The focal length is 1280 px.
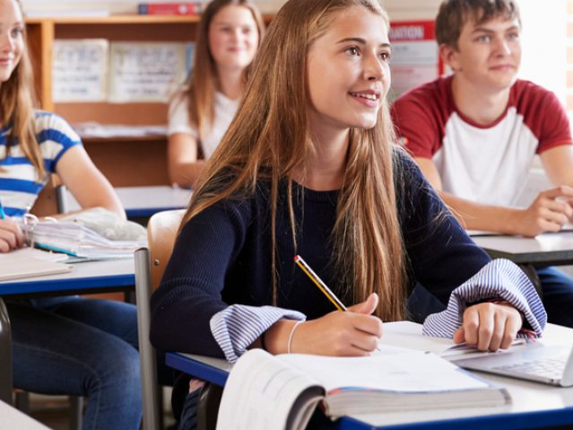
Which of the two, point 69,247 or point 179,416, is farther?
point 69,247

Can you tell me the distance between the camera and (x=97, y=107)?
5.63 metres

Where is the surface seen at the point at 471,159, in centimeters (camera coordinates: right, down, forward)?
(52, -16, 365)

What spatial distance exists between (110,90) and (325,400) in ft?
14.1

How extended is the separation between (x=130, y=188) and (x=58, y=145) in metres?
1.64

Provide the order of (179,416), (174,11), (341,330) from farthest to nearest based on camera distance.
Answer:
1. (174,11)
2. (179,416)
3. (341,330)

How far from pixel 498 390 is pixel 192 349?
50 centimetres

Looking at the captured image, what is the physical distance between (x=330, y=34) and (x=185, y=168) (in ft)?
7.60

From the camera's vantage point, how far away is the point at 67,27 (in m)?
5.44

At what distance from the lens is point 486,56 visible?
3.57 meters

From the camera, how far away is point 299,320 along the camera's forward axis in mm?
1846

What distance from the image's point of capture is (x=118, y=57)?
561 centimetres

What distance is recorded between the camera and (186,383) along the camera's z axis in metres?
2.09

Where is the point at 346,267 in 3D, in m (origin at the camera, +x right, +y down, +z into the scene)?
(0.10, 0.09, 2.14)

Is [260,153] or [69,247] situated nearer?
[260,153]

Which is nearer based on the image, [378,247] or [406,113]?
[378,247]

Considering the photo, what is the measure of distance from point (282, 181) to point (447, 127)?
158 centimetres

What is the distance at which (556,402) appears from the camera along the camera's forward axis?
153cm

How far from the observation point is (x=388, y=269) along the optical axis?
218 cm

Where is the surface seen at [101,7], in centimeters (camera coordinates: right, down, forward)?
(-80, -90, 551)

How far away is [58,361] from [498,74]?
152 centimetres

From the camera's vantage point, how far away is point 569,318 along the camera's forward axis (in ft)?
11.3

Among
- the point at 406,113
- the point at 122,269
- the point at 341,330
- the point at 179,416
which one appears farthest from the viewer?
the point at 406,113
